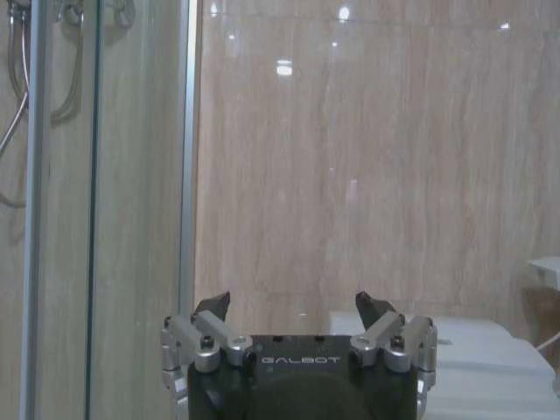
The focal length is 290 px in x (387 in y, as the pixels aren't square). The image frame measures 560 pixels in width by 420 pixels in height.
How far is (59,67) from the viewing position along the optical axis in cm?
39.2

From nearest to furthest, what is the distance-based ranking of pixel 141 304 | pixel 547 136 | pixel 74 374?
pixel 74 374 < pixel 141 304 < pixel 547 136

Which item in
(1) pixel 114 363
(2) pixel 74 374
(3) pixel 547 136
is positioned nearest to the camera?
(2) pixel 74 374

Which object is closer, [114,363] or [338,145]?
[114,363]

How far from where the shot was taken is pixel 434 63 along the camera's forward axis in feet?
2.539

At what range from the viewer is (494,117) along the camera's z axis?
764 millimetres

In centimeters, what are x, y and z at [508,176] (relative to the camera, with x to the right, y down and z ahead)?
(62.0, -7.7, 76.0)

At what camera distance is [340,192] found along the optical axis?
77.7 centimetres

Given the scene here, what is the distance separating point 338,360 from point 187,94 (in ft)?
2.425

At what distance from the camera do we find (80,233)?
42.8cm

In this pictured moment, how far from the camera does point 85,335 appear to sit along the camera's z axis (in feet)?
1.448

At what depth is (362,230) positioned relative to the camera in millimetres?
775

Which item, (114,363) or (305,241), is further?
(305,241)

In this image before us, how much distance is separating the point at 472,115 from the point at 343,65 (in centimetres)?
36.7

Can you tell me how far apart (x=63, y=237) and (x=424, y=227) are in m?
0.793

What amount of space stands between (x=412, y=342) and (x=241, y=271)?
2.227 ft

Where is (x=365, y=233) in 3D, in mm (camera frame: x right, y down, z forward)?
(230, 39, 774)

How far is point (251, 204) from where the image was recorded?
0.796 m

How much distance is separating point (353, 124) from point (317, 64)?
0.548 feet

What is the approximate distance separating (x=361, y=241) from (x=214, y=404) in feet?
2.275

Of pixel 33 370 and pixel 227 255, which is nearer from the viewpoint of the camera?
pixel 33 370

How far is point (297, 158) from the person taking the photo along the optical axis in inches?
31.03

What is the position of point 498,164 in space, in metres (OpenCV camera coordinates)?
(0.592, -0.103, 0.761)
